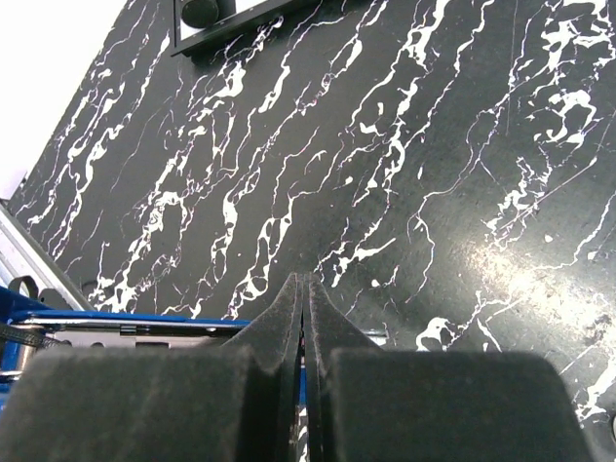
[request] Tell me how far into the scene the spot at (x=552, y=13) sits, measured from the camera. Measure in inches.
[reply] Approximately 11.4 in.
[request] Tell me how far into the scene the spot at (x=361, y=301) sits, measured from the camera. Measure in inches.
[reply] Approximately 12.1 in.
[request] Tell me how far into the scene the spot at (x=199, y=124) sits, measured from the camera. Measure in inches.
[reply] Approximately 16.1 in.
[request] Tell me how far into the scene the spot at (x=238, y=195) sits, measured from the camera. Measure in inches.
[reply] Approximately 14.7 in.
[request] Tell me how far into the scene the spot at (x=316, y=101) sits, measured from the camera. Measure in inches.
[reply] Approximately 14.1 in.
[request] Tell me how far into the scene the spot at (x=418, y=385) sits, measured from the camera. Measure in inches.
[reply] Approximately 1.2 in.
